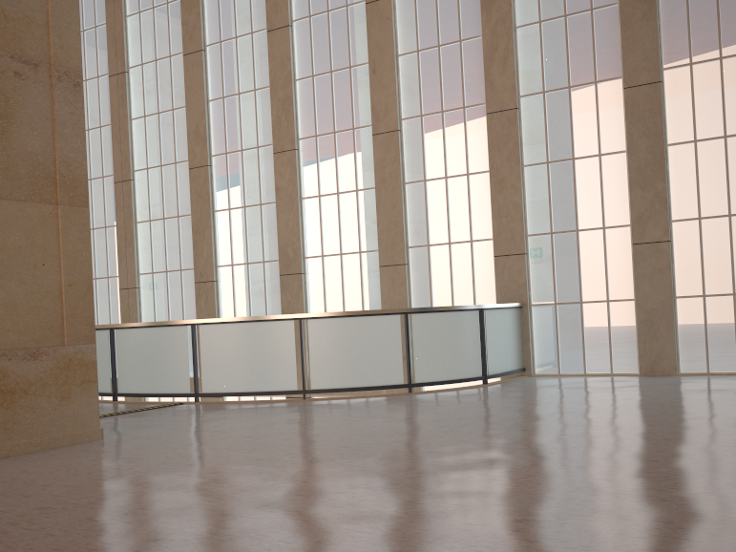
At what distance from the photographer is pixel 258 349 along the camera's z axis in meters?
17.3

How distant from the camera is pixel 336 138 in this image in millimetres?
23372

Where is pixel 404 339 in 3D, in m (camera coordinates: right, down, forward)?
(0.94, 1.66, 22.03)

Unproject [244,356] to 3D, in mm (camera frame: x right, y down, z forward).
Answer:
(-2550, 1671, 17391)

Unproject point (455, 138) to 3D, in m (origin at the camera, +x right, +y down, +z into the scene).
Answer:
(2.21, -3.45, 21.50)

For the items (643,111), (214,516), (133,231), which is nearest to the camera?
(214,516)

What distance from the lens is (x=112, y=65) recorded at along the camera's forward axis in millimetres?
27787

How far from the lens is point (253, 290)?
24.8 metres

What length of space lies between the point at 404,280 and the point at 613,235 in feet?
17.8

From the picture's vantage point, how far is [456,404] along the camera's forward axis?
14979 millimetres

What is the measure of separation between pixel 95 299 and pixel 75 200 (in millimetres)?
16546

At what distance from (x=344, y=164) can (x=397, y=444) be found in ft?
44.6

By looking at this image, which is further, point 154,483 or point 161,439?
point 161,439

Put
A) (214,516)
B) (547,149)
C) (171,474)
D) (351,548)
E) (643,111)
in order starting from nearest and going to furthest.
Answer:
(351,548) < (214,516) < (171,474) < (643,111) < (547,149)

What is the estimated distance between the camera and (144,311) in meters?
27.1

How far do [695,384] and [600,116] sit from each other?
21.8ft

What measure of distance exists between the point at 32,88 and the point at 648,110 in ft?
42.5

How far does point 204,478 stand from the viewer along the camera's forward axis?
29.4ft

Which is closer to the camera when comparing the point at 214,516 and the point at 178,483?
the point at 214,516

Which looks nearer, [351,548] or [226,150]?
[351,548]

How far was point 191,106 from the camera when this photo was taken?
2596 centimetres

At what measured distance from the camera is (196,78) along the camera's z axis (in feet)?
84.9

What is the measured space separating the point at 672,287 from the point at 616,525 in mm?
13330
